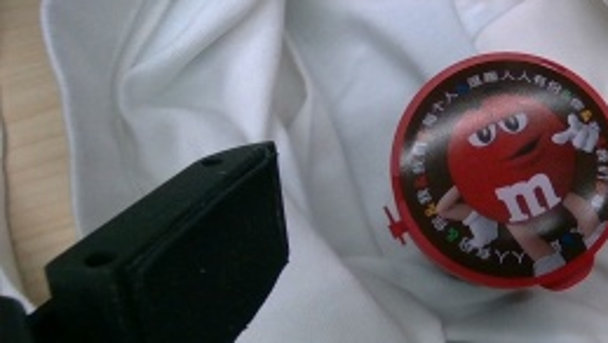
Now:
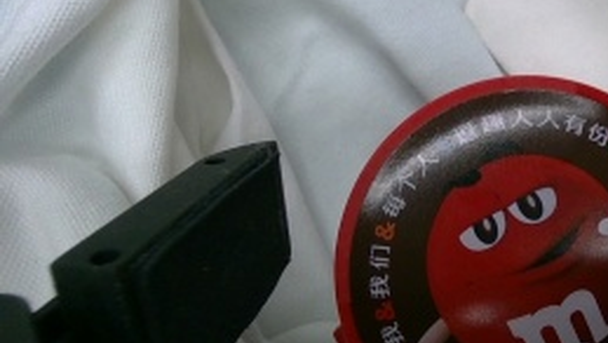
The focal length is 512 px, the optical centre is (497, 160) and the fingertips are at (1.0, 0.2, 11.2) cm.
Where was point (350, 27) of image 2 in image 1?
[392, 50]
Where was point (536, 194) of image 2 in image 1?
[515, 116]
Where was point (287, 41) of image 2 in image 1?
[345, 59]
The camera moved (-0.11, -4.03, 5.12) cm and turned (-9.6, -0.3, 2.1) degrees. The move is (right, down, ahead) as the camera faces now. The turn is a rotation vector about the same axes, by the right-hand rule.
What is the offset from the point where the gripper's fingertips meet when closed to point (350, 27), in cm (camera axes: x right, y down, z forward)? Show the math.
Match in image 1: (392, 50)
Lens distortion: small
Without the rotation = (392, 50) rotated by (9.6, 0.3, -2.1) degrees = (384, -40)
Shift in y = -40 - 27 = -67 px
Pixels from centre = -40 - 160 = -200 px
Depth = (focal length · move down - pixels from centre · move ahead) / shift = (512 · (-4.03) - (-200) · 5.12) / (-67) = (-2063.36 - (-1024)) / (-67) = -1039.36 / (-67) = 15.5 cm
Right of the camera = (x - centre x) · depth / focal length = (350 - 497) · 15.5 / 512 = -4.5 cm
Down from the camera = (y - centre y) · depth / focal length = (27 - 160) · 15.5 / 512 = -4.0 cm
Offset = (right, down, depth) - fingertips = (-4.5, -4.0, 15.5) - (1.0, 0.2, 11.2) = (-5.5, -4.2, 4.3) cm
Would the fingertips close on that exact spot? no
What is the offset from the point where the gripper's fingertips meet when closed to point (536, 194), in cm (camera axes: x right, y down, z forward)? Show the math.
Match in image 1: (515, 116)
Lens distortion: small
Without the rotation = (515, 116) rotated by (9.6, 0.3, -2.1) degrees = (515, 27)
Shift in y = 27 - 194 = -167 px
Pixels from centre = 27 - 160 = -133 px
Depth = (focal length · move down - pixels from centre · move ahead) / shift = (512 · (-4.03) - (-133) · 5.12) / (-167) = (-2063.36 - (-680.96)) / (-167) = -1382.4 / (-167) = 8.3 cm
Right of the camera = (x - centre x) · depth / focal length = (536 - 497) · 8.3 / 512 = 0.6 cm
Down from the camera = (y - centre y) · depth / focal length = (194 - 160) · 8.3 / 512 = 0.6 cm
Offset = (right, down, depth) - fingertips = (0.6, 0.6, 8.3) - (1.0, 0.2, 11.2) = (-0.4, 0.4, -2.9) cm
Would the fingertips close on that exact spot? maybe
